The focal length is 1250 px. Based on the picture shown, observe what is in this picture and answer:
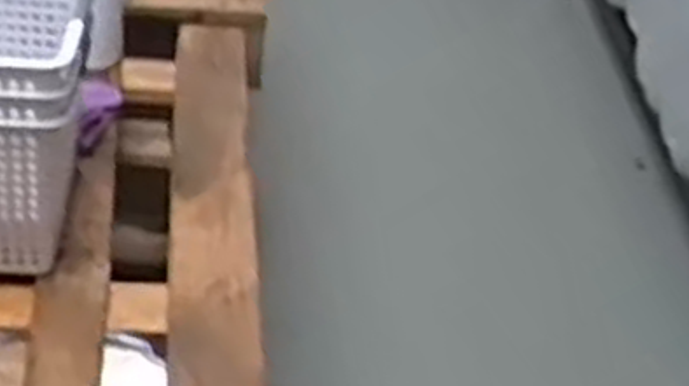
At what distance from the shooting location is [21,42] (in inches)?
54.65

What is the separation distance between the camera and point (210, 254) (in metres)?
1.384

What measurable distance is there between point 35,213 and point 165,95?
0.493 m

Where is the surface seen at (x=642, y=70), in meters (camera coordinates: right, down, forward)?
(0.660, -0.274, 2.856)

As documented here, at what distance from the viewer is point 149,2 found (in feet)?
5.928

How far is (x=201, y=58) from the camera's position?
1.684m

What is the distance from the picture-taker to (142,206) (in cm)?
208.1

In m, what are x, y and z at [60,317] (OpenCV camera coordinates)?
(-0.293, 0.128, 1.273)

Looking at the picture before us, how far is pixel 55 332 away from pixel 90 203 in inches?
8.86

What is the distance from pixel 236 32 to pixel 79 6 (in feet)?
1.572

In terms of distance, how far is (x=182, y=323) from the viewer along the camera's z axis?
1.301 metres

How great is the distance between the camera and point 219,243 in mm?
1397

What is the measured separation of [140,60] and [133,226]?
412 millimetres

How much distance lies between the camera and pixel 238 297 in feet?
4.317

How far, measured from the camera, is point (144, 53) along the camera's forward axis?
70.28 inches

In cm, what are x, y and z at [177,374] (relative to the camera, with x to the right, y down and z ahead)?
(-16.6, 18.1, 124.1)
